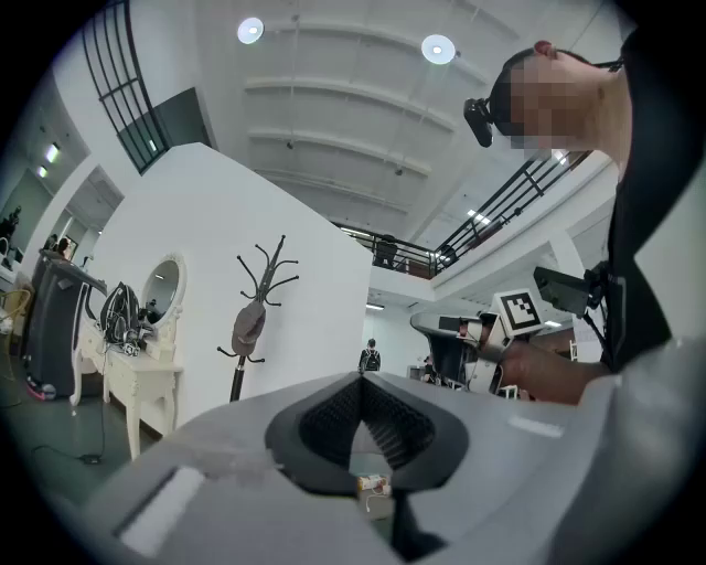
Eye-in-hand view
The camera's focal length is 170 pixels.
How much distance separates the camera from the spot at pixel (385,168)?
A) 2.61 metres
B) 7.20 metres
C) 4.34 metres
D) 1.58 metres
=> C
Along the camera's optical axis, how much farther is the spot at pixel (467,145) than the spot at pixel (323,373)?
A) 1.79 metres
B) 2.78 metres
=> A
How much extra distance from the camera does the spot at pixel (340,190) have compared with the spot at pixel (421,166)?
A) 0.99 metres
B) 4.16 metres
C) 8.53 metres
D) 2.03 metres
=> A
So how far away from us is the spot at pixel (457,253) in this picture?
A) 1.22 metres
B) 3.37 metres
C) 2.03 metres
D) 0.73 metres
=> B
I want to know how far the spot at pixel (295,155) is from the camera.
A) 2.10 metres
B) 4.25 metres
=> B
